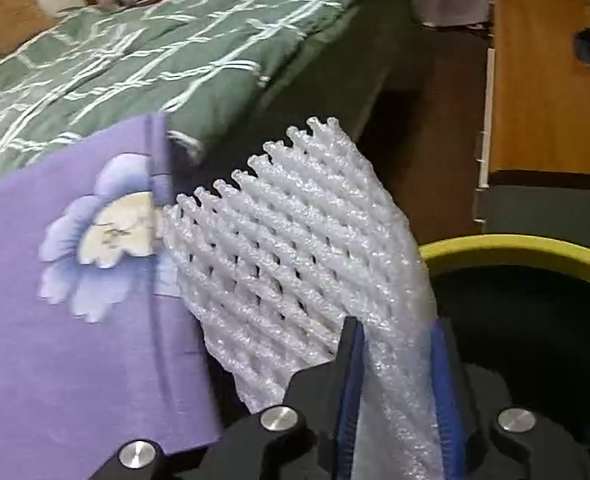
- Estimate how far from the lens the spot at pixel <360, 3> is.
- That's 54.2 in.
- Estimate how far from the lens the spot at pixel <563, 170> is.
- That's 18.8 in.
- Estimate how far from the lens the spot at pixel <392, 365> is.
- That's 5.1 in.
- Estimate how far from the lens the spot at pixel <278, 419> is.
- That's 3.2 in.
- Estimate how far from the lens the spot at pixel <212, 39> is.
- That's 46.9 in.
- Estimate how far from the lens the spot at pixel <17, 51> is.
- That's 75.2 in.
